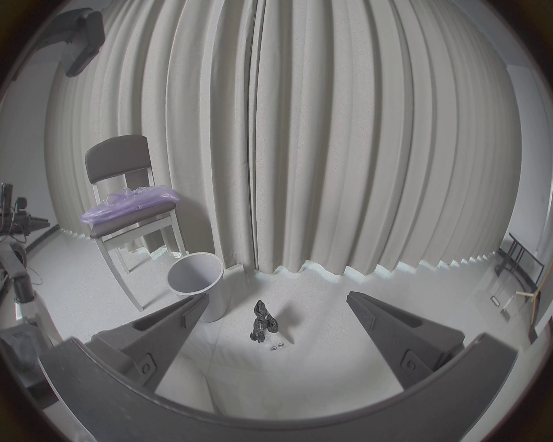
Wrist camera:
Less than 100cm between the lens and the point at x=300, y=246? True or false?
True.
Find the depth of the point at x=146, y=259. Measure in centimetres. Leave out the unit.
83
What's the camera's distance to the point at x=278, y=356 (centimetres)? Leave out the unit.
42
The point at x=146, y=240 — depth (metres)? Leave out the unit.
0.81
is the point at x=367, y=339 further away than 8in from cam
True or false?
True.
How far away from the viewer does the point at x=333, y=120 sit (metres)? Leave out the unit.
0.55
